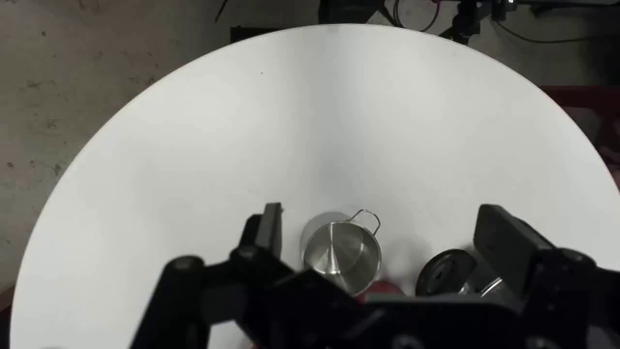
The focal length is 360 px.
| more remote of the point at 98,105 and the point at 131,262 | the point at 98,105 |
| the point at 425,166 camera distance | 0.485 m |
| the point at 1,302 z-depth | 1.069 m |
